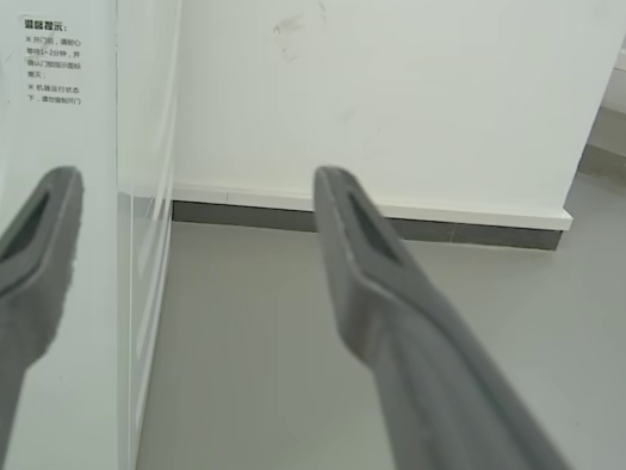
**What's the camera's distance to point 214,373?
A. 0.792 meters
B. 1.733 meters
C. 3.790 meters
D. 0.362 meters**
A.

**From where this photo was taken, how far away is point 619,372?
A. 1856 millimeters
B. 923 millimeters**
B.

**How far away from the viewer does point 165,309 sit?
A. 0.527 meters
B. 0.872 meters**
B.

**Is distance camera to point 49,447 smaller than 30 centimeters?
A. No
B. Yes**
A.

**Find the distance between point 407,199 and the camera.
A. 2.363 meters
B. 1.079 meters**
B.

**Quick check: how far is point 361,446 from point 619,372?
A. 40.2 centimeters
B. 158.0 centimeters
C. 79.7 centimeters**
A.

